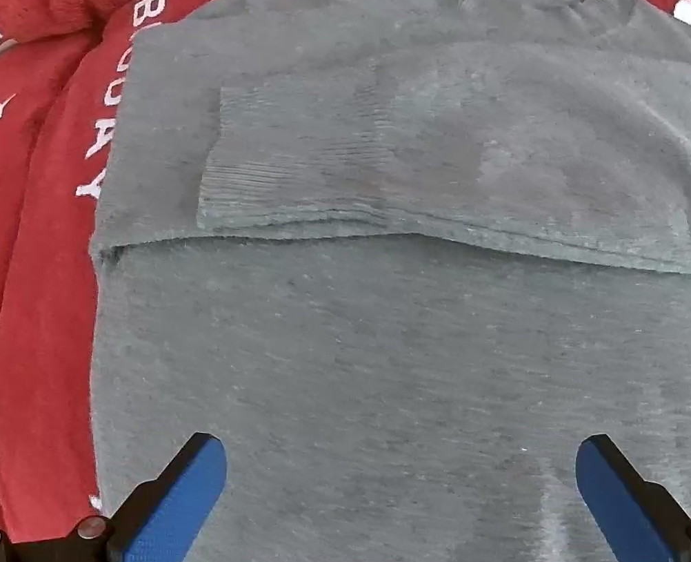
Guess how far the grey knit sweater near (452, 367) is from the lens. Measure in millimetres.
Roughly 155 millimetres
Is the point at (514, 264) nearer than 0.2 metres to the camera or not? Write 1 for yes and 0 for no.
1
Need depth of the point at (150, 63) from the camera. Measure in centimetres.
Roughly 21.4 centimetres
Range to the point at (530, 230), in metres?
Roughly 0.152 metres
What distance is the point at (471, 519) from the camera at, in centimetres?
Roughly 14.0 centimetres
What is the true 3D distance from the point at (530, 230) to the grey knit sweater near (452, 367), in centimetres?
Roughly 6.1 centimetres
